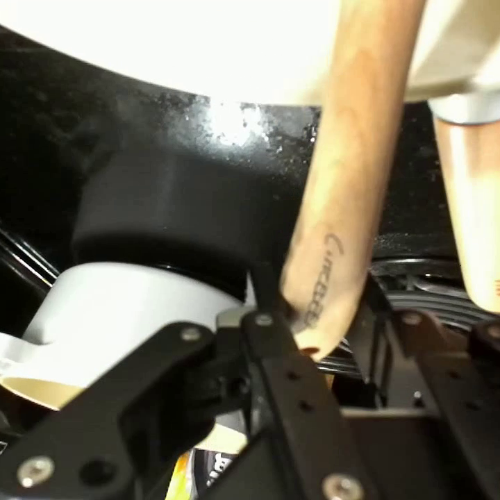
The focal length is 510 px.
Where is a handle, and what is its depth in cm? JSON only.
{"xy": [335, 230], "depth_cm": 13.7}
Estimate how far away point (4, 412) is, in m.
0.522
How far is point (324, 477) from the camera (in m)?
0.070
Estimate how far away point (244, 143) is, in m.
0.276
